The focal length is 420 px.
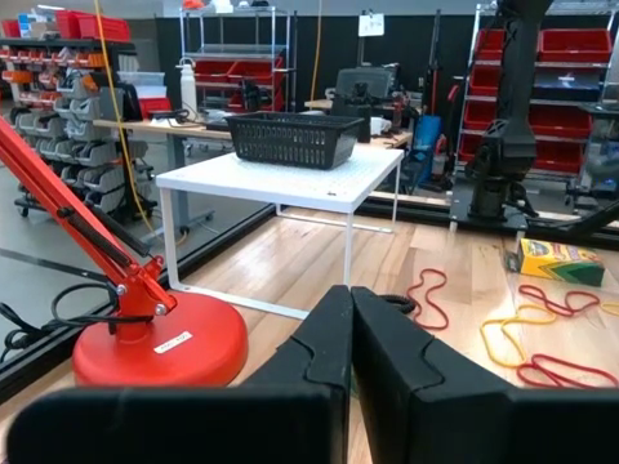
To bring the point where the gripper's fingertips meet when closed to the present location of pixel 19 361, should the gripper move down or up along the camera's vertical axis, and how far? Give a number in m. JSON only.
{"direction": "down", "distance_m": 0.084}

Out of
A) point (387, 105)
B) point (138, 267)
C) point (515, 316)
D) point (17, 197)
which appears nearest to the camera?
point (138, 267)

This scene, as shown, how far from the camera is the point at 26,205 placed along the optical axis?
117.72 inches

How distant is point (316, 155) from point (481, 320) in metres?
0.262

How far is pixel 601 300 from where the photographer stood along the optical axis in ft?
1.628

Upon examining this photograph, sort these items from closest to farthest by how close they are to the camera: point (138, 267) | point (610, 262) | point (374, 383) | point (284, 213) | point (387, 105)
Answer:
1. point (374, 383)
2. point (138, 267)
3. point (610, 262)
4. point (284, 213)
5. point (387, 105)

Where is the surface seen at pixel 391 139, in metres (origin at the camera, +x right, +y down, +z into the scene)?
(0.417, -0.468, 2.125)

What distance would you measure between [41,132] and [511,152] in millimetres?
2968

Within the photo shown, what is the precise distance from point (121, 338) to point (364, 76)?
2669 mm

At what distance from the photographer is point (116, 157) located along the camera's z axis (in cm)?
275.3

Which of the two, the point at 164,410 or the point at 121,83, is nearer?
the point at 164,410

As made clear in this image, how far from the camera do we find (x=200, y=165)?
499mm

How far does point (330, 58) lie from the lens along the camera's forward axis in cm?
423.5

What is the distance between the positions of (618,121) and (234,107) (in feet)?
9.715

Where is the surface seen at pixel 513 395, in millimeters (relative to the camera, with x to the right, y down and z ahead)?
(17, 14, 35)

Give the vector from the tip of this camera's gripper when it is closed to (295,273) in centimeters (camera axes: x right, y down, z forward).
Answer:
(-2.8, 3.5, 43.6)

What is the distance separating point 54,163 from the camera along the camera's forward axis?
2763 millimetres

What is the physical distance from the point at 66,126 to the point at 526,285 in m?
2.882

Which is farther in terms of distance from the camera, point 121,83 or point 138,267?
point 121,83

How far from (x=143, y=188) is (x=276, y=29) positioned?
2.364 metres

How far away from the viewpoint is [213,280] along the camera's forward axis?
52.3 cm

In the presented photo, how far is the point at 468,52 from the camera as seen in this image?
145.48 inches

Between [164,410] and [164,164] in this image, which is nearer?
[164,410]

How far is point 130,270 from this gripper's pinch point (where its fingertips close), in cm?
26.8

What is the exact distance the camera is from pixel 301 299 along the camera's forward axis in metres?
0.483

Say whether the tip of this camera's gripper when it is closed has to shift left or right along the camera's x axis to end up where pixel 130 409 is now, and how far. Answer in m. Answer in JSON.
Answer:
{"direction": "left", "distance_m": 0.026}

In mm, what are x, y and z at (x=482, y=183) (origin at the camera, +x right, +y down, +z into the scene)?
(296, -82, 709)
